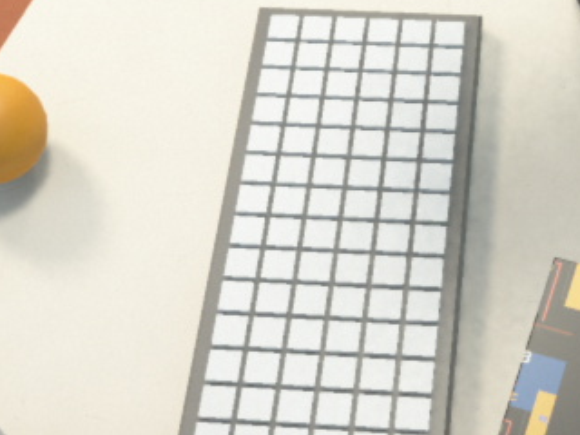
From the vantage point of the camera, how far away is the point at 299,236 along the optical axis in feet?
2.330

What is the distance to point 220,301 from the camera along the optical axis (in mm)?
694

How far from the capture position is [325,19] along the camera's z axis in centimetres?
77.6

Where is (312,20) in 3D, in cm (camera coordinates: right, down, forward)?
(1.3, -11.2, 77.6)

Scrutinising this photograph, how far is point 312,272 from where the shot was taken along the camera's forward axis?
69.5cm

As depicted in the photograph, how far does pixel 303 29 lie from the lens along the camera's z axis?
77.4 centimetres

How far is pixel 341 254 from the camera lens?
2.290 feet

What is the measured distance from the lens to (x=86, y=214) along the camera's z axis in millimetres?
751

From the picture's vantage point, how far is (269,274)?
2.290 ft

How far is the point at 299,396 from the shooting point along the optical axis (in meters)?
0.663
